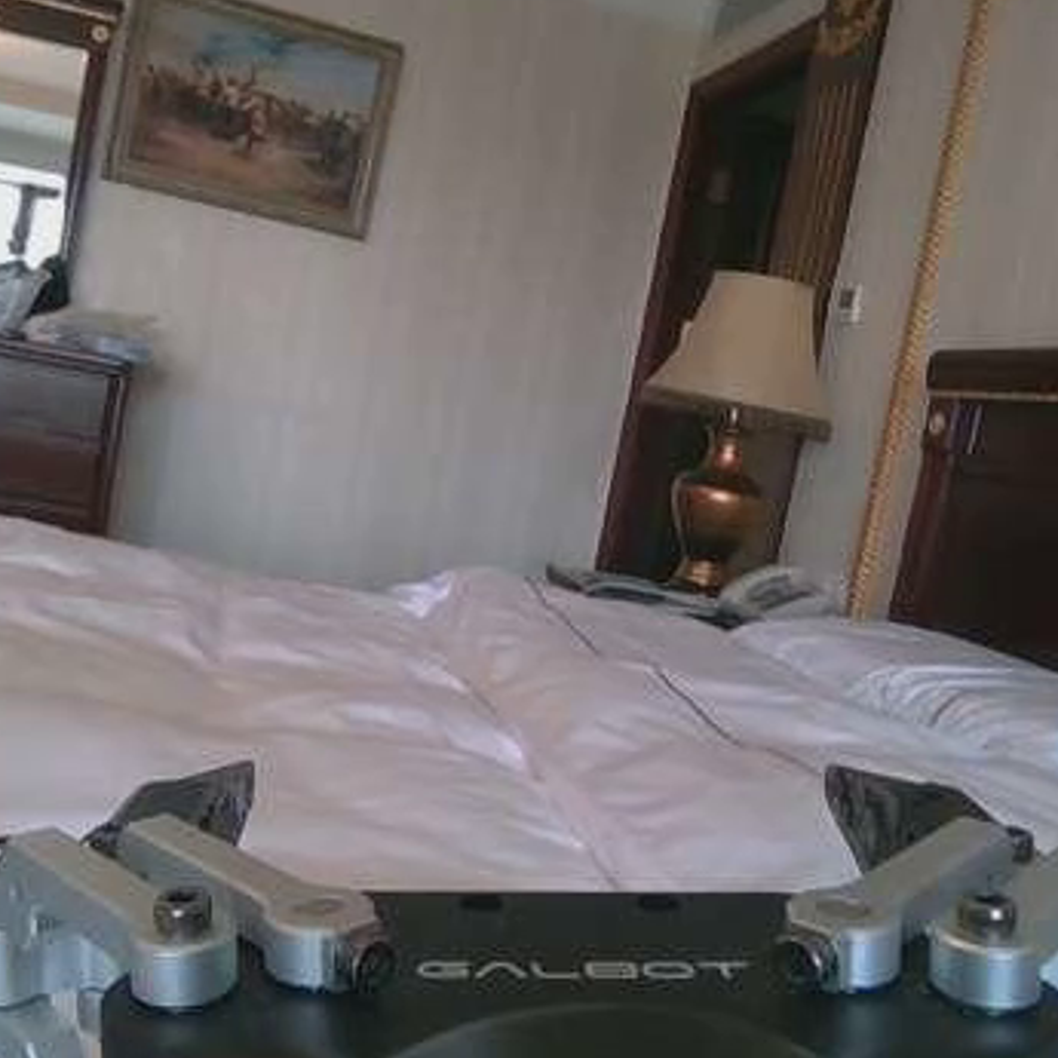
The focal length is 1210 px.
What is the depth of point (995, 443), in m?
2.152
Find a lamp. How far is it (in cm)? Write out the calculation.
Position in the image: (746, 357)
Endpoints: (721, 271), (746, 539)
Span in pixels = sqrt((746 - 721)^2 + (539 - 271)^2) = 269 px
Actual span: about 61.0 cm
Distance = focal length * actual span / span in pixels = 1210 * 61.0 / 269 = 274.4 cm
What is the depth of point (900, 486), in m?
2.481
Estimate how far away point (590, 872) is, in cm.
81.4
